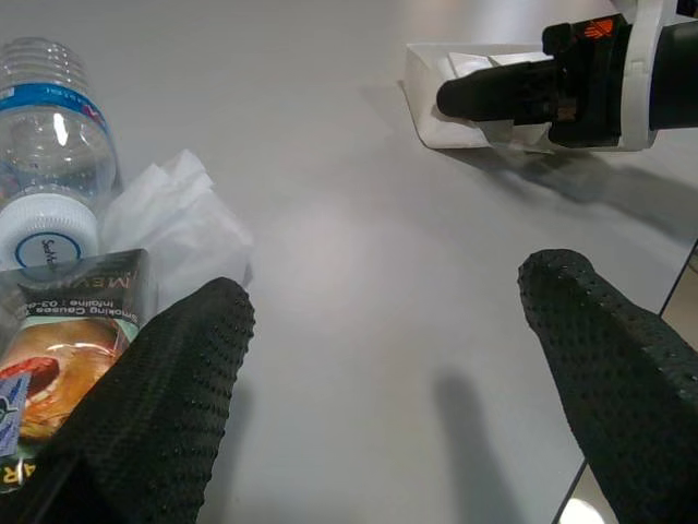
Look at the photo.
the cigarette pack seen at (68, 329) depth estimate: 12.0 centimeters
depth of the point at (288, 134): 26.6 centimeters
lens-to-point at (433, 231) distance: 21.8 centimeters
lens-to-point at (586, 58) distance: 20.0 centimeters
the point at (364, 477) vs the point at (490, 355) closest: the point at (364, 477)
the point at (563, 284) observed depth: 8.4 centimeters
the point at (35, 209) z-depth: 14.9 centimeters
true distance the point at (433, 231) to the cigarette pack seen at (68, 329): 15.5 centimeters
